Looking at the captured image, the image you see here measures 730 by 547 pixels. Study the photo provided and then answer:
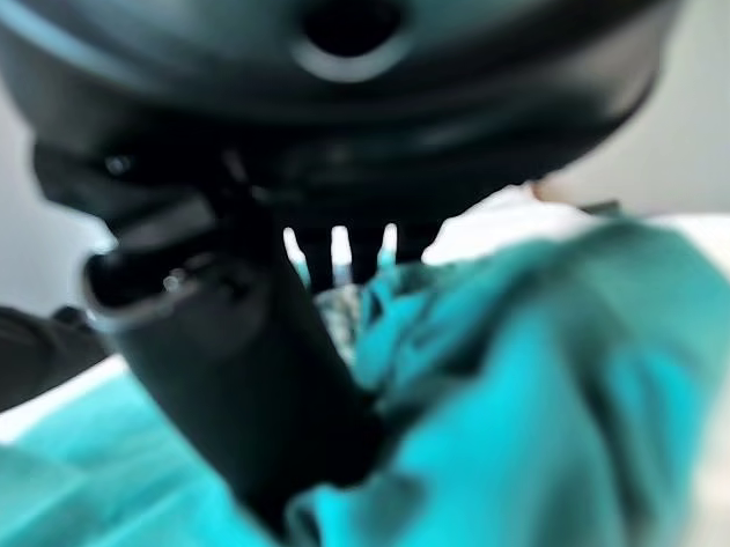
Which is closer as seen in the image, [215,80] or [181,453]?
[215,80]

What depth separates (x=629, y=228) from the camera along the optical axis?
0.441 ft

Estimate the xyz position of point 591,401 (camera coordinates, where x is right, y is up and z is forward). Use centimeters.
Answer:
(5.1, -2.9, 7.8)

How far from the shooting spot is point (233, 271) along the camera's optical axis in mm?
54

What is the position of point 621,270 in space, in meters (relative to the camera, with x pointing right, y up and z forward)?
(0.085, 0.001, 0.117)

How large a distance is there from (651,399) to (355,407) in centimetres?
7.2

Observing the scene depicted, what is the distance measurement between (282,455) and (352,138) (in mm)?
59

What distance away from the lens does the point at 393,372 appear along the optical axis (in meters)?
0.091

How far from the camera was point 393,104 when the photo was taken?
2.07 inches

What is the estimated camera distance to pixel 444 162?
0.062m

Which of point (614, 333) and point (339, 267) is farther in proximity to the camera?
point (339, 267)

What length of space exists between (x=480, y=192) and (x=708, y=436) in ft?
0.253

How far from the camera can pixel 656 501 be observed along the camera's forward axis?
0.067 metres

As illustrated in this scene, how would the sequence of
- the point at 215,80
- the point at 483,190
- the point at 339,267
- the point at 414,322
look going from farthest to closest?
the point at 339,267
the point at 414,322
the point at 483,190
the point at 215,80

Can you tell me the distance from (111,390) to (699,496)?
0.167m

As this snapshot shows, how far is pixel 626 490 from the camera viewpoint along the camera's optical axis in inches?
2.60

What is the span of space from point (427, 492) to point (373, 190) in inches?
2.16

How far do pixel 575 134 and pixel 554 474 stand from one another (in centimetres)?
5.9

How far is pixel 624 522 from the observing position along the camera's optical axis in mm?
62

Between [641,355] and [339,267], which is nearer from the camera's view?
[641,355]

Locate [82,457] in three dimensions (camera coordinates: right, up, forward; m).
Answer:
(-0.082, -0.054, 0.099)

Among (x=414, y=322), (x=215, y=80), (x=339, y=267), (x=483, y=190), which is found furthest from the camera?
(x=339, y=267)

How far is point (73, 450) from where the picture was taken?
0.101 metres
